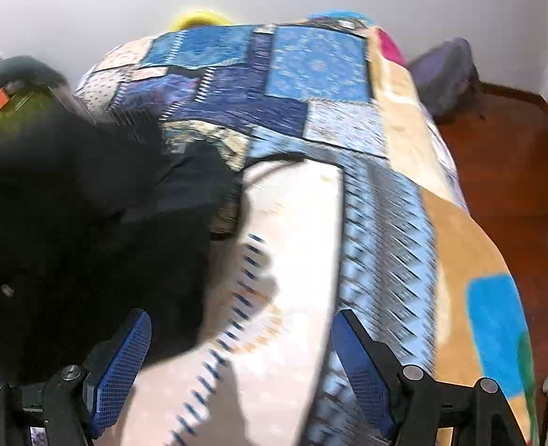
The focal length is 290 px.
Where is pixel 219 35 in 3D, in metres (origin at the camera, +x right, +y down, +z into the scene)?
(-0.107, -0.419, 0.540)

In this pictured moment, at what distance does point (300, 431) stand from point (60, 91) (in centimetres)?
191.4

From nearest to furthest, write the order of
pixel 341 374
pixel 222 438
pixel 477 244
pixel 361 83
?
pixel 222 438 < pixel 341 374 < pixel 477 244 < pixel 361 83

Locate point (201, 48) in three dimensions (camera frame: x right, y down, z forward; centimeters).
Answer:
(-14.6, -39.0, 54.1)

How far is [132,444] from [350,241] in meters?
0.20

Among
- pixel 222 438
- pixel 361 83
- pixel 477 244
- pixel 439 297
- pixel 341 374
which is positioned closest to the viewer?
pixel 222 438

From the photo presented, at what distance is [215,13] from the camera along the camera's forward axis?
3.409 ft

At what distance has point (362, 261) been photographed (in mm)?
196

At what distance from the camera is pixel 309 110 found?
0.46m

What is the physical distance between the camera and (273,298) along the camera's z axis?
187mm

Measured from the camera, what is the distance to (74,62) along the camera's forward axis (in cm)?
111.9

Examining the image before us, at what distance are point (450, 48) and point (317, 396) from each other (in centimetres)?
135.8

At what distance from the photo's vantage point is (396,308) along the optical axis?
179 mm

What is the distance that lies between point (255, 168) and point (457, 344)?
0.23m

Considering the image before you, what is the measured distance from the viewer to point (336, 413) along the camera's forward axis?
0.449 ft

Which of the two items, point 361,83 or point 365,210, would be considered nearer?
point 365,210

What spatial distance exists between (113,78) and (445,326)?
2.300ft

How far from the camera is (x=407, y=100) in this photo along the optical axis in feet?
1.60

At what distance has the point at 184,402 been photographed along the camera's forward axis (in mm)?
140

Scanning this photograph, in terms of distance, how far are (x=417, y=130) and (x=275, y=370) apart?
0.45 m

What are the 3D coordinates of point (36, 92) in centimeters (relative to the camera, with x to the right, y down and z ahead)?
(-130.6, -77.9, 110.0)

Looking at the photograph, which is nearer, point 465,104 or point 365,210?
point 365,210

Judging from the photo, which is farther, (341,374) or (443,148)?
(443,148)
